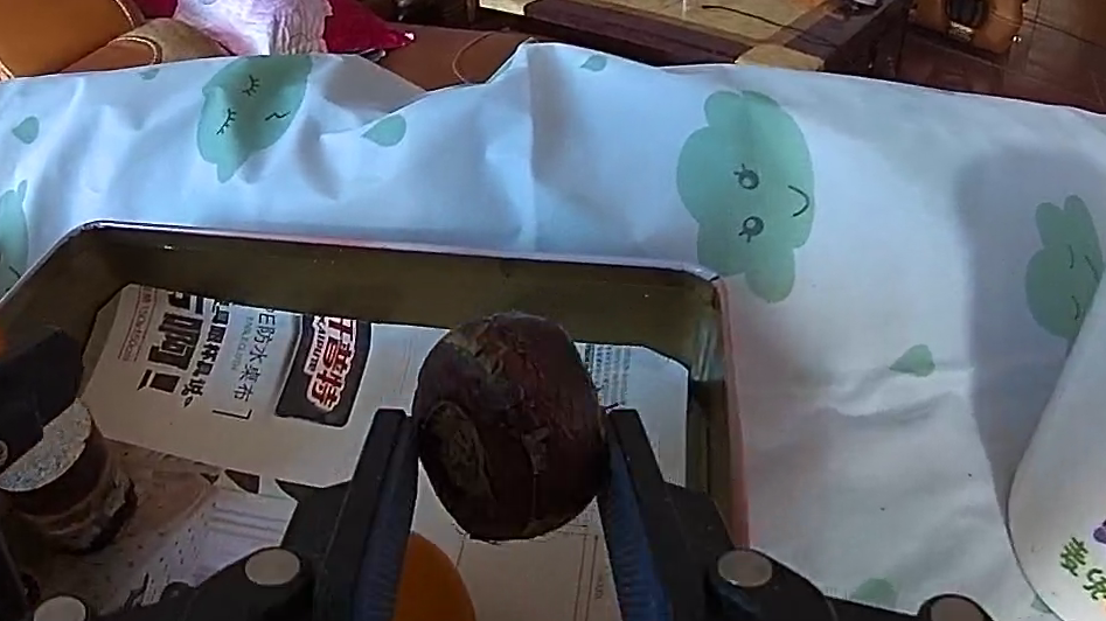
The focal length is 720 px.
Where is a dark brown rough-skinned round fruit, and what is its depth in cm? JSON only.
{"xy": [509, 426], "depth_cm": 10.5}
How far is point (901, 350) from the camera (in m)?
0.195
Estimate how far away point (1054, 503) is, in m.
0.130
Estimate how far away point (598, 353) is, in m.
0.204
